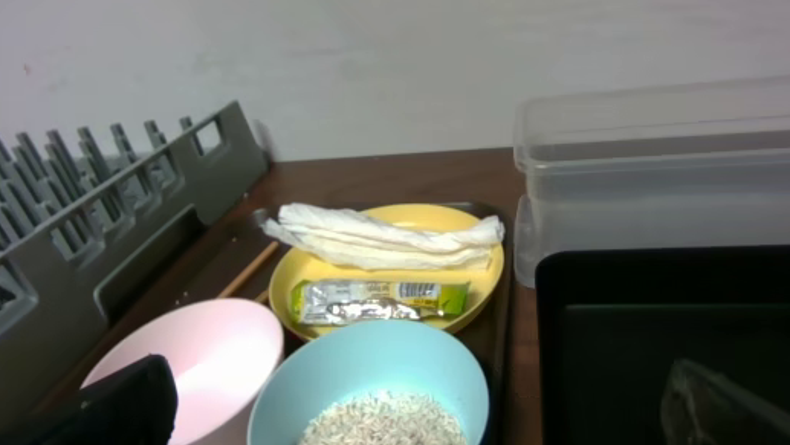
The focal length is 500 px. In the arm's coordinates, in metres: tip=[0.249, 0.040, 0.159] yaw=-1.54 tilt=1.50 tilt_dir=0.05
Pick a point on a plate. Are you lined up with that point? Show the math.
Plate: pixel (300, 268)
Going straight down, the gripper lands: below the image
Offset right in the image ≈ -0.129 m
Offset up in the image ≈ 0.288 m
Image right, in the arm's axes = (cos(yaw), sin(yaw)) = (cos(-1.54), sin(-1.54)) = (0.031, -1.000)
Image up, in the arm's axes = (-sin(yaw), cos(yaw)) = (1.000, 0.031)
Move = offset right × image right + offset up × image up = -0.129 × (0.031, -1.000) + 0.288 × (1.000, 0.031) = (0.284, 0.138) m
Target = tip + move = (0.249, 0.040) + (0.284, 0.138) = (0.533, 0.178) m
Distance to move = √(0.284² + 0.138²) = 0.316 m
Lined up (within 0.02 m)? 0.316 ≥ 0.02, so no
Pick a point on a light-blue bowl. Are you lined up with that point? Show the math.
Light-blue bowl: pixel (398, 355)
Going straight down, the gripper lands: below the image
Offset right in the image ≈ -0.037 m
Offset up in the image ≈ 0.158 m
Image right, in the arm's axes = (cos(yaw), sin(yaw)) = (cos(-1.54), sin(-1.54)) = (0.031, -1.000)
Image up, in the arm's axes = (-sin(yaw), cos(yaw)) = (1.000, 0.031)
Move = offset right × image right + offset up × image up = -0.037 × (0.031, -1.000) + 0.158 × (1.000, 0.031) = (0.157, 0.042) m
Target = tip + move = (0.249, 0.040) + (0.157, 0.042) = (0.406, 0.082) m
Distance to move = √(0.157² + 0.042²) = 0.163 m
Lined up (within 0.02 m)? 0.163 ≥ 0.02, so no
